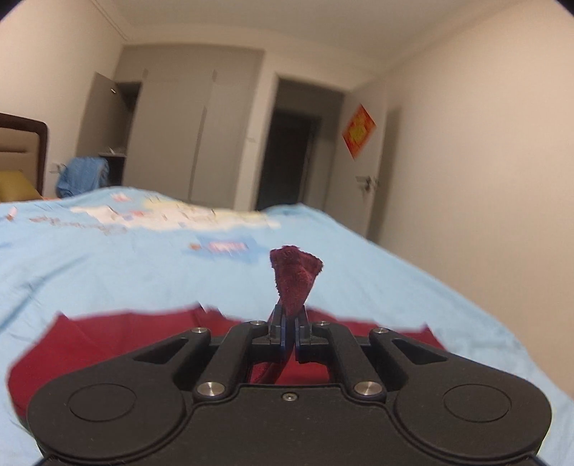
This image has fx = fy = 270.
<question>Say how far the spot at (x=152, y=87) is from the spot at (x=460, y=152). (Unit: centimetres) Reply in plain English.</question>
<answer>Between the spot at (x=152, y=87) and the spot at (x=460, y=152), the distance is 309.7cm.</answer>
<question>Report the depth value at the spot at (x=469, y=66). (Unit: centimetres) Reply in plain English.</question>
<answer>From where the picture was taken, the spot at (x=469, y=66) is about 132.3cm away.</answer>
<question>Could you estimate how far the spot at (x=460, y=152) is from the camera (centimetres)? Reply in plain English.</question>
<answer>Looking through the camera, the spot at (x=460, y=152) is about 155.8cm away.</answer>
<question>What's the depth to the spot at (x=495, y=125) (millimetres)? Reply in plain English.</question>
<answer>Looking through the camera, the spot at (x=495, y=125) is about 1196mm away.</answer>
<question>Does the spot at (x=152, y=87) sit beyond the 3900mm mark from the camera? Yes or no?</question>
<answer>no</answer>
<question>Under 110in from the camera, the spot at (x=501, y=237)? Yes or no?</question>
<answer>yes</answer>
